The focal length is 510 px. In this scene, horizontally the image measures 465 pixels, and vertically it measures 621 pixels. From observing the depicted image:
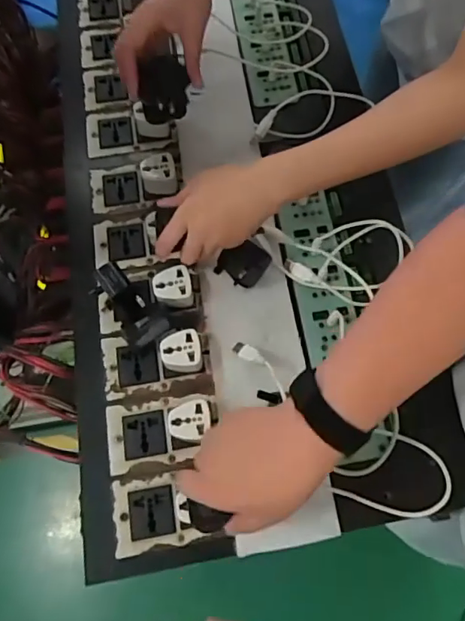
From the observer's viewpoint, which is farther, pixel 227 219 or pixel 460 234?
pixel 227 219

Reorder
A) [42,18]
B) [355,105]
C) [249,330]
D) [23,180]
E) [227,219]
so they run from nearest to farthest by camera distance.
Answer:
1. [227,219]
2. [249,330]
3. [355,105]
4. [23,180]
5. [42,18]

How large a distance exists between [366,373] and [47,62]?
2.476 feet

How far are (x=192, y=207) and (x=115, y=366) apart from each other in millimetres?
183

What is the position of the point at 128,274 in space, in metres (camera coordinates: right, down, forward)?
(-0.113, -0.042, 0.568)

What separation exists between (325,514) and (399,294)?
0.228m

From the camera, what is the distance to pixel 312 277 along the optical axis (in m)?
0.547

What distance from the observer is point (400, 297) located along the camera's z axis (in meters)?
0.374

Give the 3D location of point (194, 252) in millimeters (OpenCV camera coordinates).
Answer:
(-36, -58, 503)

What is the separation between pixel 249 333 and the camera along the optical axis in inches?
20.70

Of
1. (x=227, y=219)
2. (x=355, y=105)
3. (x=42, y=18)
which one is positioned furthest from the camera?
(x=42, y=18)

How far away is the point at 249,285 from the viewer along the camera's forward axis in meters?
0.538

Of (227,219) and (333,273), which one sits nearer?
(227,219)

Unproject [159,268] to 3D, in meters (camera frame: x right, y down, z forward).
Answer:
(-0.079, -0.047, 0.560)

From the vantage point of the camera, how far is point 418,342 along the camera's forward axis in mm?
369

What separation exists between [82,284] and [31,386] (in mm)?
126

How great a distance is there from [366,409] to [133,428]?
247 mm

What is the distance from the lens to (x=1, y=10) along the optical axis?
0.732m

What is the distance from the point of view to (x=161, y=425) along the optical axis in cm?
51.2

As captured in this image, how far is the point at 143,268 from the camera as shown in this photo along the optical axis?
22.28 inches

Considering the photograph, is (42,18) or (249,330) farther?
(42,18)

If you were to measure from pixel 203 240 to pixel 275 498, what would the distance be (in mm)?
240

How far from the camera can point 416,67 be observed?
64.8cm
